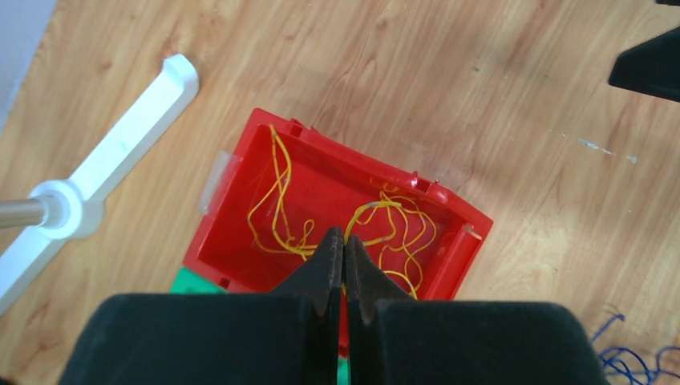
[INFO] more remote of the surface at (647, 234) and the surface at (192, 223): surface at (192, 223)
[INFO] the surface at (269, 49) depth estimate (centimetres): 31.6
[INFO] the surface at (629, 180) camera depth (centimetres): 25.8
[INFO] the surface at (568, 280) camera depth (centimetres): 26.3
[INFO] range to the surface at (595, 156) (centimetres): 26.3
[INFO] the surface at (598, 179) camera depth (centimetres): 26.2
